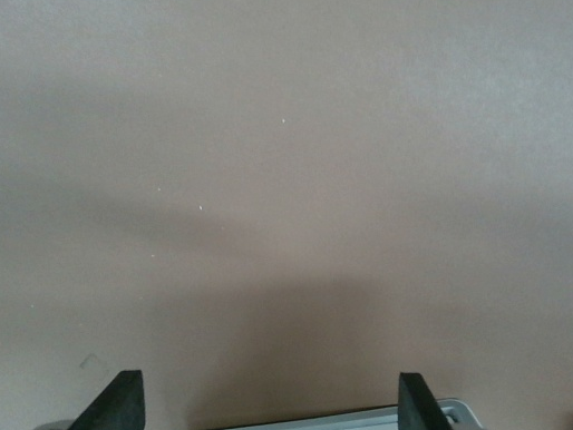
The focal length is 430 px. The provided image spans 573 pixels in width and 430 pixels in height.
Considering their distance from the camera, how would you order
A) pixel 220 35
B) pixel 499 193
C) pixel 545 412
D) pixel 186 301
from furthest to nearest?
pixel 545 412 → pixel 186 301 → pixel 499 193 → pixel 220 35

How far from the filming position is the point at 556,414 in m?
0.399

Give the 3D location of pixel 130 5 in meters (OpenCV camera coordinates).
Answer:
(-0.110, -0.149, 0.315)

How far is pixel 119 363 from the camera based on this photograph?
1.286 feet

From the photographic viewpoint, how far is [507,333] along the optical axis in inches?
14.85

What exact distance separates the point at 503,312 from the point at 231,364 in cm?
24.8

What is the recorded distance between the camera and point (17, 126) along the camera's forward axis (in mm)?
338

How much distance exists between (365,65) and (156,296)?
0.254 metres

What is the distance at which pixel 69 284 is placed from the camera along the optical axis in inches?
14.66

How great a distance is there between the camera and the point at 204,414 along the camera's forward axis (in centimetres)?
40.6

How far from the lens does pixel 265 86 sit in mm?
327

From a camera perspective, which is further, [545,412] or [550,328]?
[545,412]

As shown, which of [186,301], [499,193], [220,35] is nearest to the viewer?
[220,35]

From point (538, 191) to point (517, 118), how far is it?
62mm

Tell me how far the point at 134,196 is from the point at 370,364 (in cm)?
25.3

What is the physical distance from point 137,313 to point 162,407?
10.0 cm

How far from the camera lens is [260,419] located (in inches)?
15.99

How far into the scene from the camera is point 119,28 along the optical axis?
1.046 ft

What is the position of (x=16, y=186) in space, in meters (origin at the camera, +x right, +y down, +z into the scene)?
(-0.217, -0.023, 0.351)

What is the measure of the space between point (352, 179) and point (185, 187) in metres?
0.133

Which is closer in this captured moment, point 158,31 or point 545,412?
point 158,31

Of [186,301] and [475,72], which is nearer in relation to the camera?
[475,72]

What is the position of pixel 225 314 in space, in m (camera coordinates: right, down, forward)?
(-0.053, 0.088, 0.377)
